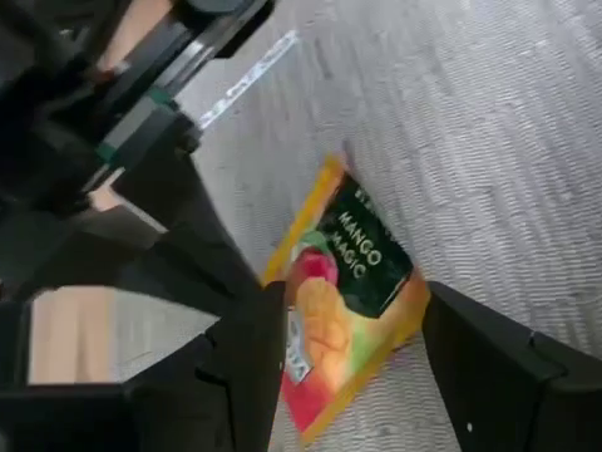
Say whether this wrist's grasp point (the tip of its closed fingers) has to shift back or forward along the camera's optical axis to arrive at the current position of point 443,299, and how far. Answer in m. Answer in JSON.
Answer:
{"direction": "back", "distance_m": 0.020}

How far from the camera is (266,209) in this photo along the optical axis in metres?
0.18

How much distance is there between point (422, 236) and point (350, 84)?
0.07 meters

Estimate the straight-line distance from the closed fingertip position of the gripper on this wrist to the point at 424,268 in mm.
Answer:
23

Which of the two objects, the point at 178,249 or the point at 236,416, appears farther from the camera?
the point at 178,249

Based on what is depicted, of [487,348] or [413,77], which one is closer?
[487,348]

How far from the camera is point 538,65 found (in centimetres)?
10.5

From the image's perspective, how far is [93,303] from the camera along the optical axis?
295 millimetres

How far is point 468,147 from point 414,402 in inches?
2.91

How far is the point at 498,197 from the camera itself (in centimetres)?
10.6

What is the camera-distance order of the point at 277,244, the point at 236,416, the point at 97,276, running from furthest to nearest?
the point at 277,244 → the point at 97,276 → the point at 236,416

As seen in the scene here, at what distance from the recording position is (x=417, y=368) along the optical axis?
4.46 inches

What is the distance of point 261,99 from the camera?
19.5cm

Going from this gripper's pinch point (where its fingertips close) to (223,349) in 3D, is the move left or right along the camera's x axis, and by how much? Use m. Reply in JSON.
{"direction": "left", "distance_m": 0.029}

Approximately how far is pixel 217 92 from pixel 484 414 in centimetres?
20.6

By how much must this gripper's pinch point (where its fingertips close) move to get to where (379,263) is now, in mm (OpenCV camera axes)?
(9, -7, 20)

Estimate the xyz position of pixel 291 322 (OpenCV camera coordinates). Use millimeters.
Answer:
(-3, 35, 149)

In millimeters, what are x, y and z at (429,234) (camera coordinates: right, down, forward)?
(38, 2, 118)

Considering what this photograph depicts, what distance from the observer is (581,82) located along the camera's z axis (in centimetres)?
9.7

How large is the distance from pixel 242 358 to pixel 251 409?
1.2cm

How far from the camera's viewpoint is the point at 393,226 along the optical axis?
128 millimetres

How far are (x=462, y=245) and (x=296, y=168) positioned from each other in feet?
0.26

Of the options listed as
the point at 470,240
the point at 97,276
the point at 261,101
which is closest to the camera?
the point at 470,240

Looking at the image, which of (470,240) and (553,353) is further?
(470,240)

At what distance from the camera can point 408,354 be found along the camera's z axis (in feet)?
0.38

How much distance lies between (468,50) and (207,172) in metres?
0.14

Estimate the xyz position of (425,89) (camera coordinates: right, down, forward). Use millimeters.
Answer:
(40, -44, 129)
